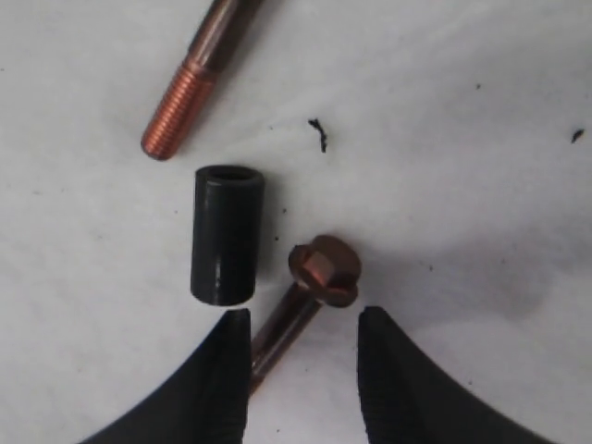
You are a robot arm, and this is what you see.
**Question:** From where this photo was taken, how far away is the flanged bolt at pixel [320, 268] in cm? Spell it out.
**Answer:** Twelve centimetres.

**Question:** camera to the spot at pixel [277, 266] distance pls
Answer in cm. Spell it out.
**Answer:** Thirteen centimetres.

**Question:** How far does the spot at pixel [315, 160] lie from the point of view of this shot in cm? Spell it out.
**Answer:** Twelve centimetres.

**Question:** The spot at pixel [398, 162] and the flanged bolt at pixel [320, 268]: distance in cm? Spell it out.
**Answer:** Three centimetres.

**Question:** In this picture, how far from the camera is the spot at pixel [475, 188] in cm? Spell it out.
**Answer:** Twelve centimetres.

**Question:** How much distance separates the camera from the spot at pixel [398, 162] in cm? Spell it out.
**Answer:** Twelve centimetres.

